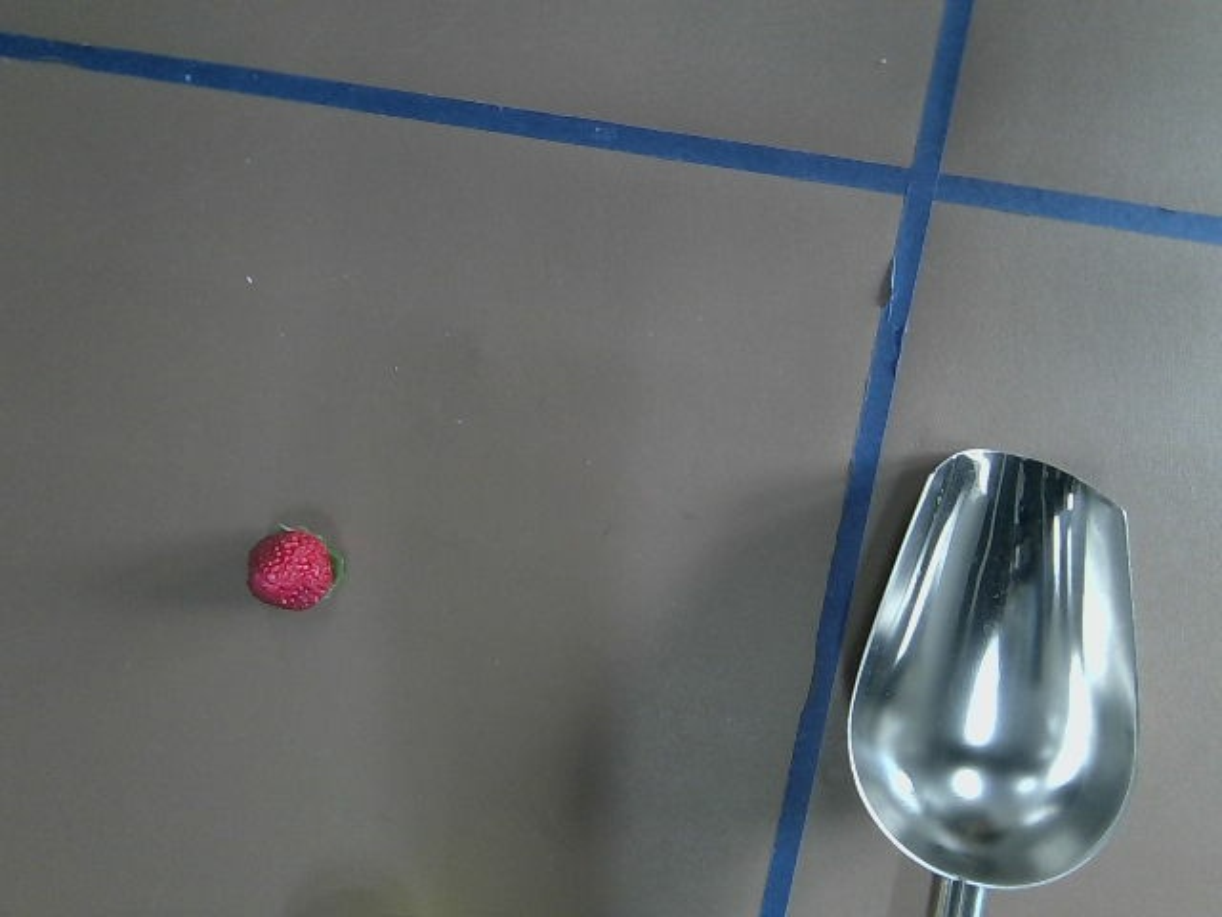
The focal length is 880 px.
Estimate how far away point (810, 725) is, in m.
0.35
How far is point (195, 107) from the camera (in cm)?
34.7
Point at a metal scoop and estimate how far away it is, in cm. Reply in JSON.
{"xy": [995, 696], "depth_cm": 31.5}
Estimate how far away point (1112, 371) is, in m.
0.33
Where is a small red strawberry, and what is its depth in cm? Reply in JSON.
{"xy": [294, 572], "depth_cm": 33.6}
